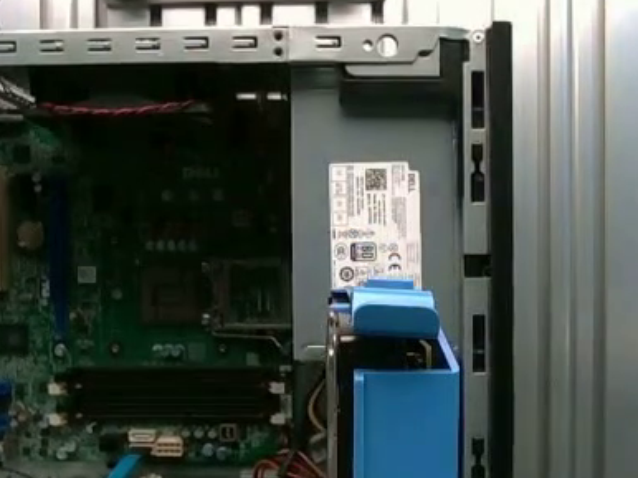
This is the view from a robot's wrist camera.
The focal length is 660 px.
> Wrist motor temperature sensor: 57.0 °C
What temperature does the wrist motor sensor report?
57.0 °C
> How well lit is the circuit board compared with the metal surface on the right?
It is much darker
> Depth estimate for the disk near (400, 417), please. I need it in millimetres. Digits only.
120
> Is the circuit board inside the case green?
Yes, it is green
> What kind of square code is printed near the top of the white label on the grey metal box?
A QR-style code
